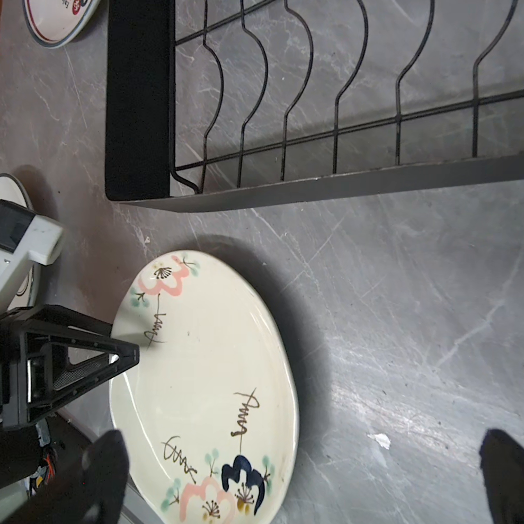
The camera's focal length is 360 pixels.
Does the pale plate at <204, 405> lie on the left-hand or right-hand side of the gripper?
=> left
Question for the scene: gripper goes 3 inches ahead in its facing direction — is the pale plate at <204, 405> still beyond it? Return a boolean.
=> true
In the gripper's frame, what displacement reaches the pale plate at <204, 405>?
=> 3.0 inches to the left / 5.7 inches down / 5.4 inches forward
